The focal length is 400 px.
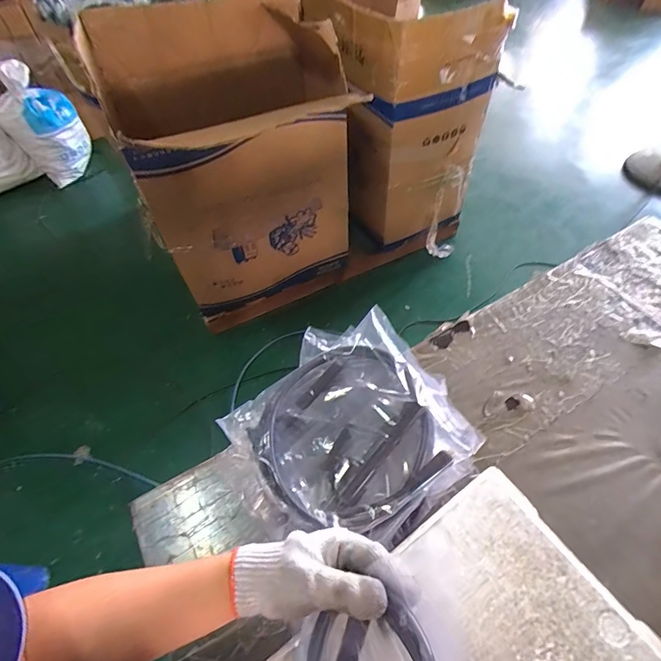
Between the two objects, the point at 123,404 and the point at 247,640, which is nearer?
the point at 247,640

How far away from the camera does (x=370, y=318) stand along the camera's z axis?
61.4 centimetres

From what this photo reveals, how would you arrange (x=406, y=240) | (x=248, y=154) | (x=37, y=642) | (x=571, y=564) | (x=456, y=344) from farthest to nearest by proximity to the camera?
(x=406, y=240), (x=248, y=154), (x=456, y=344), (x=571, y=564), (x=37, y=642)

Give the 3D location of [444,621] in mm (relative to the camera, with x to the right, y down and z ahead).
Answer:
(126, 319, 448)

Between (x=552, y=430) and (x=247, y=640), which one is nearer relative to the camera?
(x=247, y=640)

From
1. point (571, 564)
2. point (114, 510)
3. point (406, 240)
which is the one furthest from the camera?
point (406, 240)

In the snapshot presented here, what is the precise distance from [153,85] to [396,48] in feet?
2.560

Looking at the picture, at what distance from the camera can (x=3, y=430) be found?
1.526m

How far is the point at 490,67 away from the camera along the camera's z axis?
1.236 metres

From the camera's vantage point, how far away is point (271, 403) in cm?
56.7

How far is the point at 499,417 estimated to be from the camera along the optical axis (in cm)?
65.0

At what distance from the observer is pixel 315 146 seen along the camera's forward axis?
3.879ft

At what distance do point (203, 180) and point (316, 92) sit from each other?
0.474 metres

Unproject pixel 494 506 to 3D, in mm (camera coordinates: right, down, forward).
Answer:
(210, 225, 515)

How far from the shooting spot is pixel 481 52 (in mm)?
1180

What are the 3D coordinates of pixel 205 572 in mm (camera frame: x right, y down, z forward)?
(-110, 214, 366)

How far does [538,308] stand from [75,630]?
31.45 inches

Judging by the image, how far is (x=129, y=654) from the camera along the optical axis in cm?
34.1

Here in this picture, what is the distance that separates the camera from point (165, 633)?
34.9 cm

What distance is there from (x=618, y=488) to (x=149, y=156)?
1.241 m

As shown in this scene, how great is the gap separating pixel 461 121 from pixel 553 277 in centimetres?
80.5

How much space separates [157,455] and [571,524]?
1.266 meters
